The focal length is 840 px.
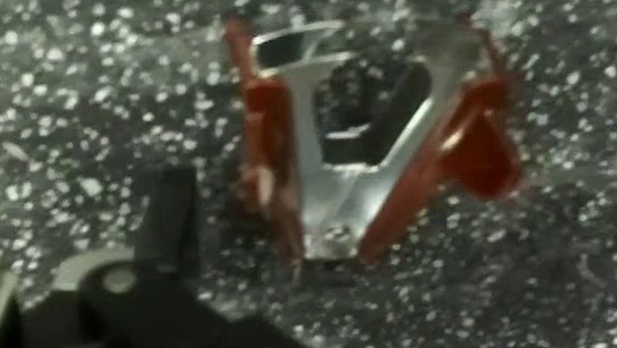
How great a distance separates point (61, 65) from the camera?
150 millimetres

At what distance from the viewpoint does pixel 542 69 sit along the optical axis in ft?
0.556

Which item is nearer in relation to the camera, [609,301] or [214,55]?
[214,55]

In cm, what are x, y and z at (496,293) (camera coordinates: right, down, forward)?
(4.3, 2.7, 19.7)

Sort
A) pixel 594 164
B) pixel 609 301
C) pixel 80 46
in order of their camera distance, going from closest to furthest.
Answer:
1. pixel 80 46
2. pixel 594 164
3. pixel 609 301

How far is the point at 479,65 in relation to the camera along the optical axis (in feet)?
0.512

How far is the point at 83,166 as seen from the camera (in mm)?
162

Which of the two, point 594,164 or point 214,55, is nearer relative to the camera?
point 214,55

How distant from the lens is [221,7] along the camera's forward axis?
0.494ft

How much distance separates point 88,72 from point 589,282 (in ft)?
0.405

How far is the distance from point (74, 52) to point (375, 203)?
6.4cm

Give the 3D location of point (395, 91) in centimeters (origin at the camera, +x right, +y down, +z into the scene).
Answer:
(1.7, -1.6, 16.2)

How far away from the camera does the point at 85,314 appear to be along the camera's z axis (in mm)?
113

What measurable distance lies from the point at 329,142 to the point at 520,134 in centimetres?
4.1

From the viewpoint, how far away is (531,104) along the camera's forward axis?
0.172 m

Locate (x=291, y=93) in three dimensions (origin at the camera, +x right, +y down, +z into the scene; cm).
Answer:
(-0.3, -1.5, 15.3)

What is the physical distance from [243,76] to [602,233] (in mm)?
93

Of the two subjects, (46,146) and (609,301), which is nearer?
(46,146)

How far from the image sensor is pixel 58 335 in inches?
4.46

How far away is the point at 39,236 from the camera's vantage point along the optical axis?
6.63 inches

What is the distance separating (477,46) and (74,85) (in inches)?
2.96

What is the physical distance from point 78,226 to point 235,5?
0.055m

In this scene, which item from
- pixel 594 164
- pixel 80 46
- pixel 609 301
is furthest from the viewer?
pixel 609 301
